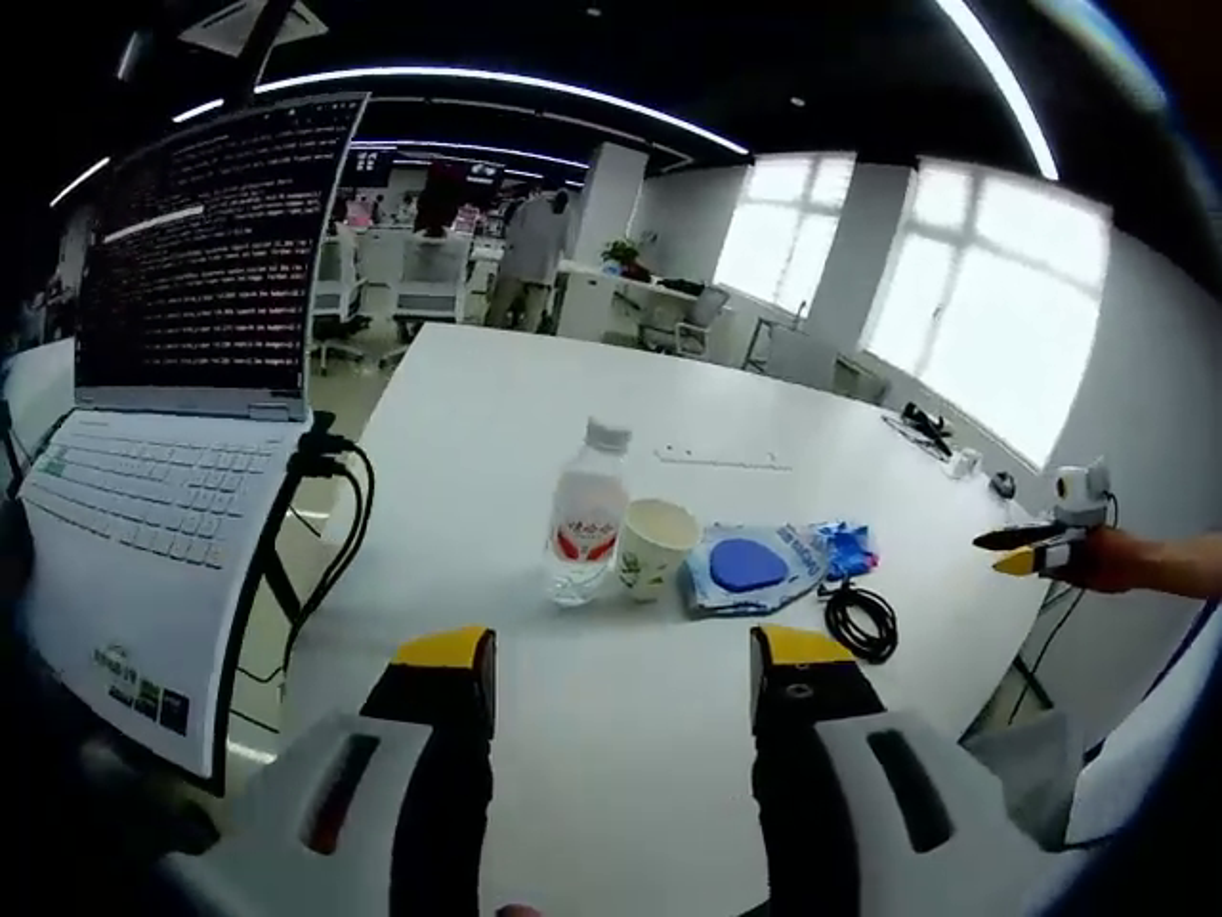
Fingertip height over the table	19.6 cm
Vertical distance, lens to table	29.9 cm
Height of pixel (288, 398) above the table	17.2 cm
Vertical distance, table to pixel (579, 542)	8.7 cm
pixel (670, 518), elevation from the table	8.1 cm
